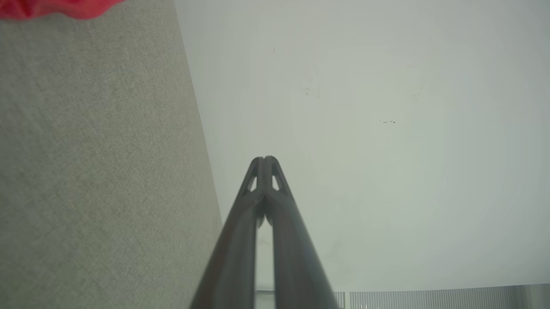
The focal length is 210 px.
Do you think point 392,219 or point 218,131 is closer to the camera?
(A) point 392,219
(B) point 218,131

B

